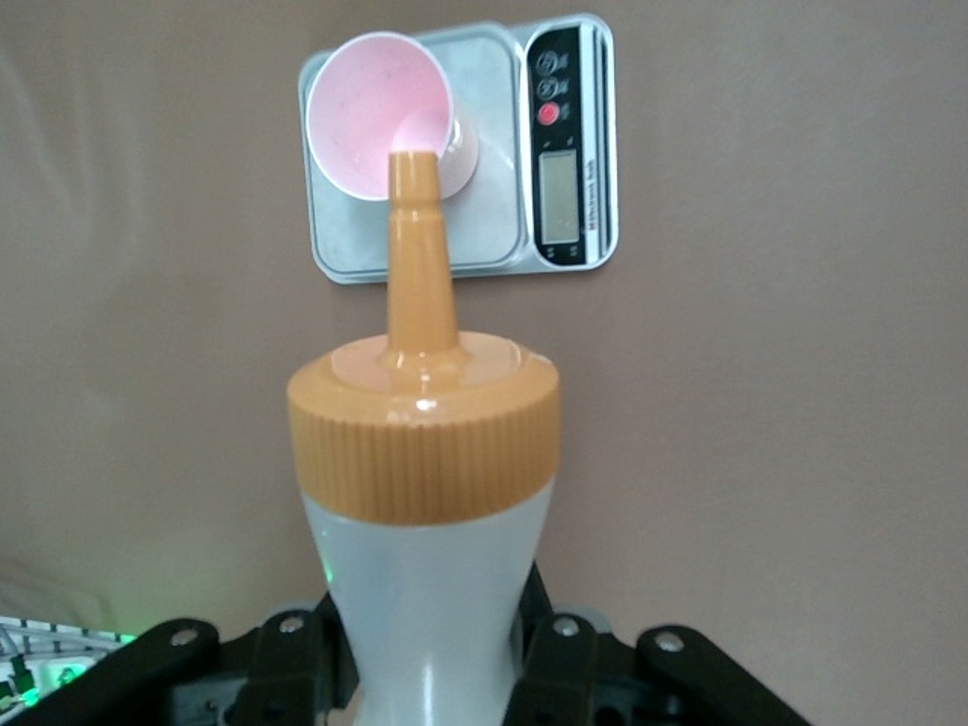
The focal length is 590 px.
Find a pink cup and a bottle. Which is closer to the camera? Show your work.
Pink cup: pixel (381, 99), depth ~ 31.1 cm
Bottle: pixel (425, 424), depth ~ 8.4 cm
Comparison: 8.4 < 31.1
Closer: bottle
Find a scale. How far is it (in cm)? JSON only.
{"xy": [536, 210], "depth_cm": 36.9}
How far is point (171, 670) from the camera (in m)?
0.101
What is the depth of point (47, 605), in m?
0.568
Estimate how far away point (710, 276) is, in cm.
36.7
